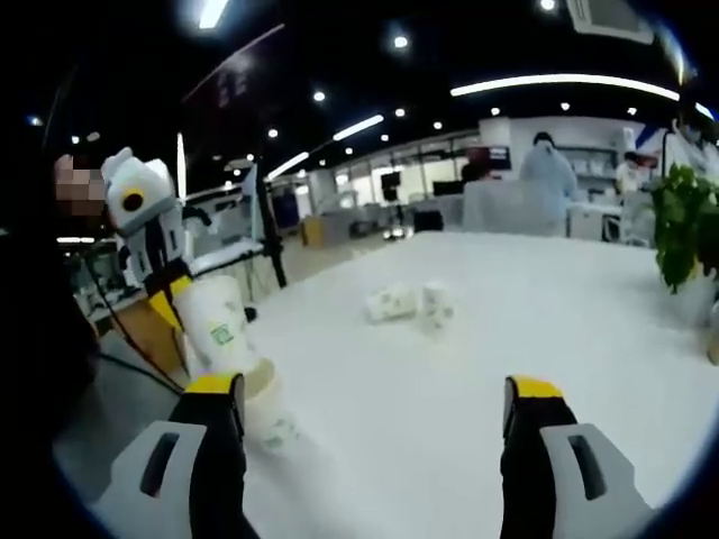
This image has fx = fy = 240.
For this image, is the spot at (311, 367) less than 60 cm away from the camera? Yes.
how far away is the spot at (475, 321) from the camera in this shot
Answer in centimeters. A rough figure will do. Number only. 38
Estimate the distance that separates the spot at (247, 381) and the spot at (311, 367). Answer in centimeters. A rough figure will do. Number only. 18
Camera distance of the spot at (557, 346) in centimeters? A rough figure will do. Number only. 26
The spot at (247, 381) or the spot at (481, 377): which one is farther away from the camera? spot at (481, 377)
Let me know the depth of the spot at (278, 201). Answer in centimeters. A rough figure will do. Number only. 498
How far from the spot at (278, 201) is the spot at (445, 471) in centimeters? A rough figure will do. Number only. 561
